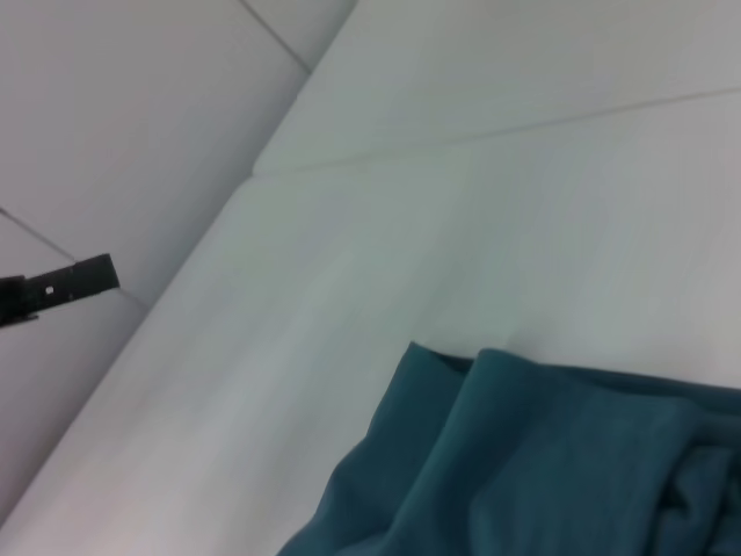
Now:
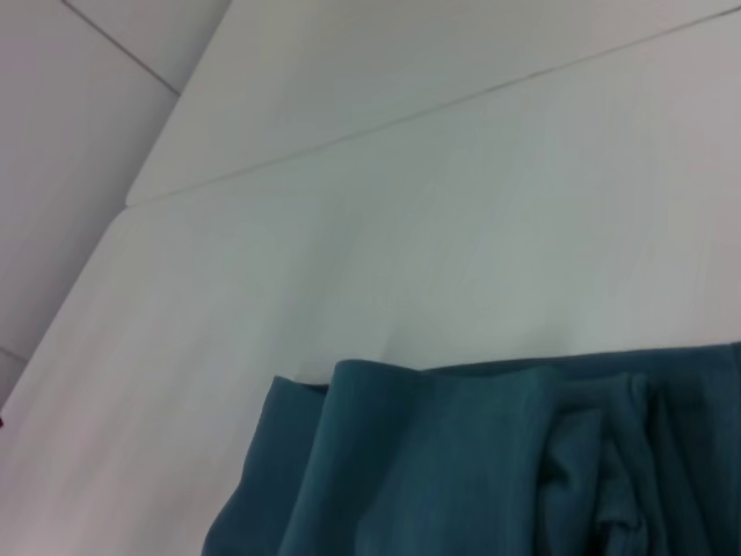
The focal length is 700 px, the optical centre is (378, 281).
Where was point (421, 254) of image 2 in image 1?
[553, 265]
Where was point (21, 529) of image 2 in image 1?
[140, 464]
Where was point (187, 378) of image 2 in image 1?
[307, 349]
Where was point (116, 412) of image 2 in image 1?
[237, 370]
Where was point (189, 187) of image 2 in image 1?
[317, 165]
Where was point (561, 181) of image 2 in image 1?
[709, 213]
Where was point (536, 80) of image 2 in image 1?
[690, 106]
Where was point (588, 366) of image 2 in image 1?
[724, 402]
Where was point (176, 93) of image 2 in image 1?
[308, 71]
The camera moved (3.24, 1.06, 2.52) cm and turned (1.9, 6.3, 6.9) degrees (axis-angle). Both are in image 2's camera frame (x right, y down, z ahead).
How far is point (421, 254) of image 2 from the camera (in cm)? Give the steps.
In image 1: (553, 265)
Lens distortion: small
With the camera's turn undone = (553, 265) rotated by (-1.9, -6.3, -6.9) degrees = (471, 272)
Shift in x = 471 - 421 = 50 px
Pixels from centre = 471 - 378 = 93 px
Depth = (focal length × move right - pixels from centre × move ahead) / shift = (700 × 3.24 - 93 × 2.52) / 50 = (2268 - 234.36) / 50 = 2033.64 / 50 = 40.7 cm
